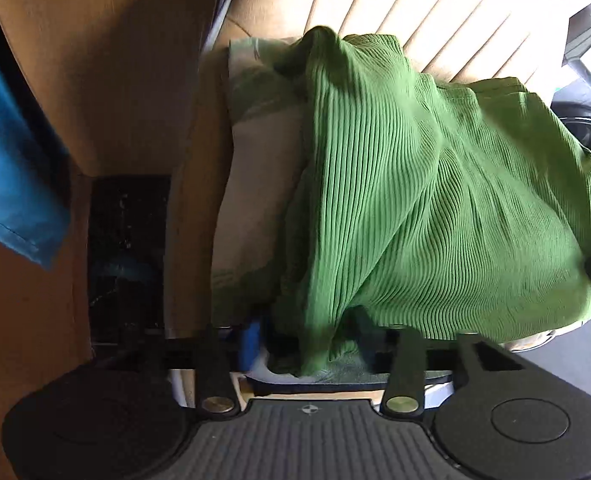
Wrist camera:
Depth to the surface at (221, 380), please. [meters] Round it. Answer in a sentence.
The z-distance from the camera to the surface at (221, 380) is 0.07 meters.
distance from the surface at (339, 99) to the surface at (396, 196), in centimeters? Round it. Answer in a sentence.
The distance from the surface at (339, 99) to the surface at (396, 196) is 4 centimeters.
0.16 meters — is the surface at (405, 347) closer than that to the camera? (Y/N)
Y
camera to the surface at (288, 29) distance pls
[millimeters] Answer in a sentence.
The surface at (288, 29) is at a depth of 244 millimeters.
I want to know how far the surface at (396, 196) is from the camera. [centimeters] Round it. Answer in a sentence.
Relative to the camera, the surface at (396, 196) sits at a depth of 11 centimeters.
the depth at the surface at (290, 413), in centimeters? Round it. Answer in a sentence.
From the lens, the surface at (290, 413) is about 6 centimeters away.
